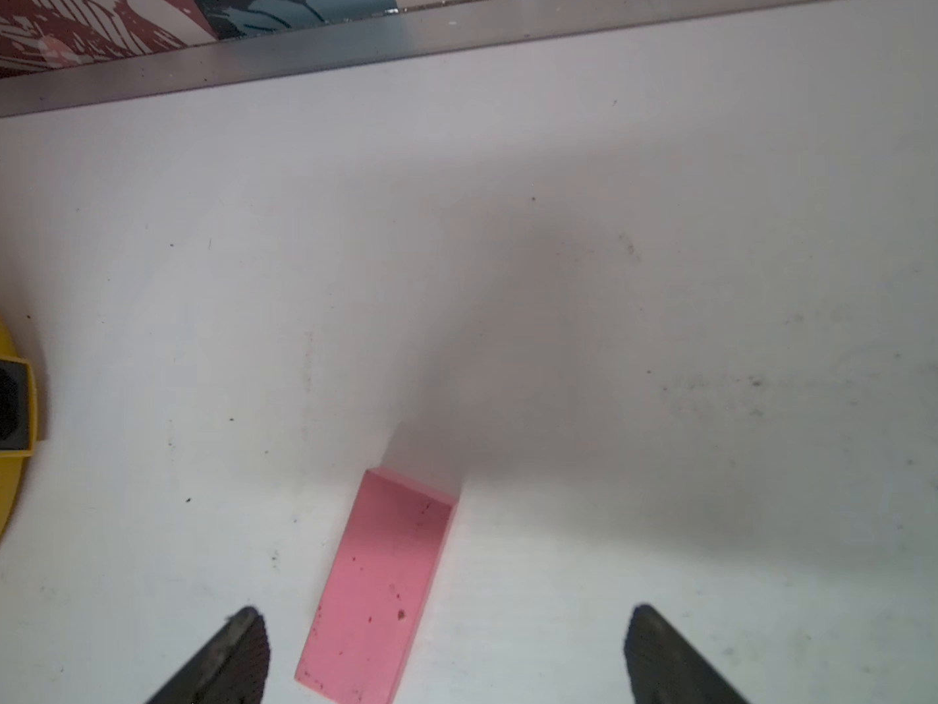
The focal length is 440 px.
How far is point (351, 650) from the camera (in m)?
0.129
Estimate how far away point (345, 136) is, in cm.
16.7
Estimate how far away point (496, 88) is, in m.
0.159
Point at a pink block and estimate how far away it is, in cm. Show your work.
Position in the image: (373, 600)
Endpoints: (328, 578), (422, 610)
Span in the image = √((422 - 328)² + (610 - 578)²) = 99 px
Actual span ≈ 2.9 cm
Depth = focal length · actual span / span in the image = 440 · 2.9 / 99 = 12.9 cm
